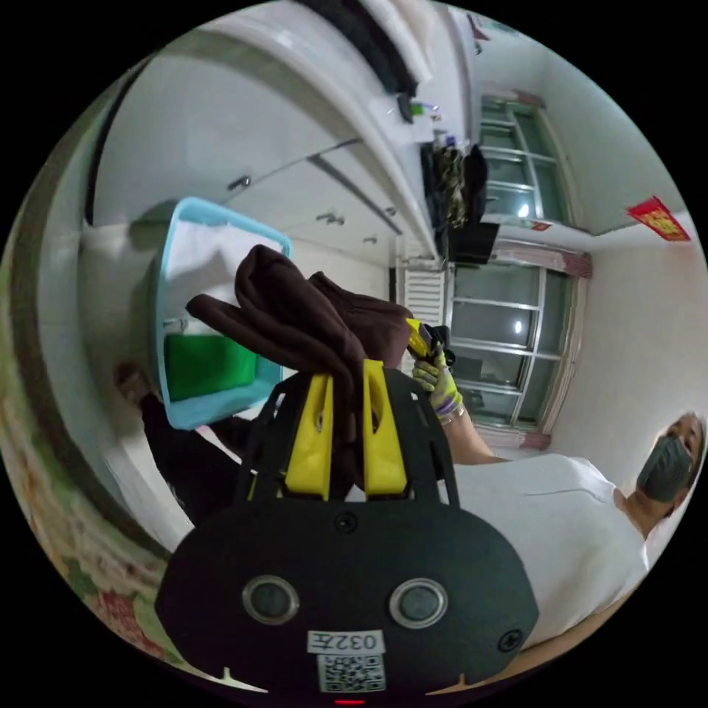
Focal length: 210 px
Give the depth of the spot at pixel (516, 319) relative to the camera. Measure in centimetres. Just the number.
210.1
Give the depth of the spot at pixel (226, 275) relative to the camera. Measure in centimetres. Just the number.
50.4
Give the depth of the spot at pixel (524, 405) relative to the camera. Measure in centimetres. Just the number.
232.0
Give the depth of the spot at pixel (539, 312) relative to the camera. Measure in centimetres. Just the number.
192.8
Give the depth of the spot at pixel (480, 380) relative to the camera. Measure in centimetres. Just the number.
257.3
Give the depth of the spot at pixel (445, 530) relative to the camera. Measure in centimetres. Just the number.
4.3
